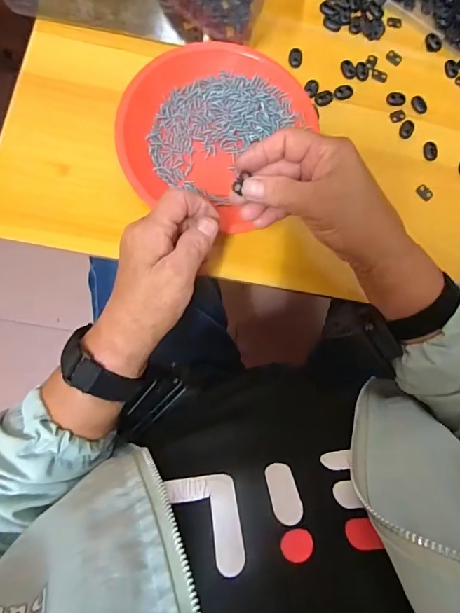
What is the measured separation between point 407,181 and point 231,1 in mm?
278

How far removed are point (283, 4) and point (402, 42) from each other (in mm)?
144

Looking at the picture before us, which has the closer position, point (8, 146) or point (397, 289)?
point (397, 289)

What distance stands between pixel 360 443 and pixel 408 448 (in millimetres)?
35

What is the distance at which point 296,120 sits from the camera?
15.31 inches

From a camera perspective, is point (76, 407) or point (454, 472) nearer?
point (454, 472)

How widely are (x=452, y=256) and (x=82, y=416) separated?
388 millimetres

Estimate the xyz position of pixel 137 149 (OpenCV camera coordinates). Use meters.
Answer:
(-0.089, -0.154, 0.381)

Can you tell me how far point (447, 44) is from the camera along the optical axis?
1.372ft

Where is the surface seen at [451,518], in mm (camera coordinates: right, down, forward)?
(114, 108, 207)

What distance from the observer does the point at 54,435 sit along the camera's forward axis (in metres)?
0.295

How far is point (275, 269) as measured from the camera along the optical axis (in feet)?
1.300

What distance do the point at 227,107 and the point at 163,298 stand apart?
237 millimetres

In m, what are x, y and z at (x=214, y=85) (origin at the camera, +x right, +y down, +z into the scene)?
(-0.016, -0.232, 0.398)

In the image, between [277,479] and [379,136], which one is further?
[379,136]

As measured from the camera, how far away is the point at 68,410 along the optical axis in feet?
1.008

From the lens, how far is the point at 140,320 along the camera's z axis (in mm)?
290

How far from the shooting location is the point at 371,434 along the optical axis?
10.41 inches

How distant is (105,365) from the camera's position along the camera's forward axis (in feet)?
0.971

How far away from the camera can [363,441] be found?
25.2 centimetres

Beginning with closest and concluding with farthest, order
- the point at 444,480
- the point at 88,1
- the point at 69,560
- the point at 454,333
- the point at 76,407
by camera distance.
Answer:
the point at 69,560
the point at 444,480
the point at 454,333
the point at 76,407
the point at 88,1

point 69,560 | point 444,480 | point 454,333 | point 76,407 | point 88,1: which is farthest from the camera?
point 88,1

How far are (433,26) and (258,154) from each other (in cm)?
33.5
